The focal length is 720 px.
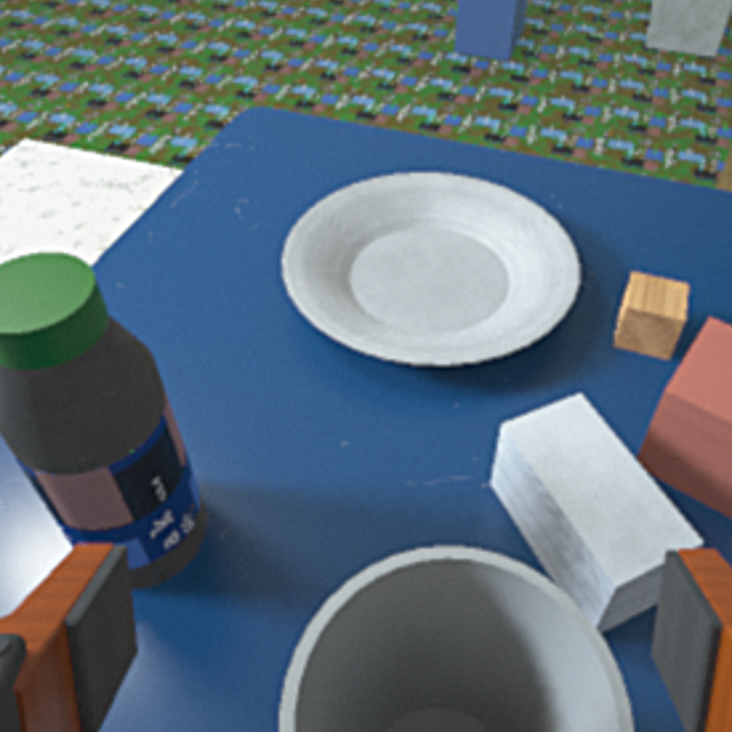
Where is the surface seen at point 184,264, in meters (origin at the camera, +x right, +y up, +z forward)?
(-0.091, 0.052, 0.370)

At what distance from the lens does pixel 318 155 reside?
0.437m

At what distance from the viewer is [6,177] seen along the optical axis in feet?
1.401

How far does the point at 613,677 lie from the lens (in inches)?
6.13

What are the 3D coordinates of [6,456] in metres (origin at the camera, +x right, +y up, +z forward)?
(-0.140, -0.034, 0.294)

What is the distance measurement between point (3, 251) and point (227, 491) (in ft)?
0.652

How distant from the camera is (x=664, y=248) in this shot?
372 mm

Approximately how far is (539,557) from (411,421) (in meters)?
0.076

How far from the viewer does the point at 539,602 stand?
0.566 ft

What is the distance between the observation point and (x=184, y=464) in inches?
9.45

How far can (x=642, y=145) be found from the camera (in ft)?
7.154

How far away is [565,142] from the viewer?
2.196 meters

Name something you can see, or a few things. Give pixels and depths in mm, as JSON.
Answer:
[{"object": "cube", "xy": [650, 315], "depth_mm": 305}, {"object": "bottle", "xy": [86, 413], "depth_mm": 192}, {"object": "block", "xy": [586, 509], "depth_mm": 227}, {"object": "plate", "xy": [429, 267], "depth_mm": 359}]
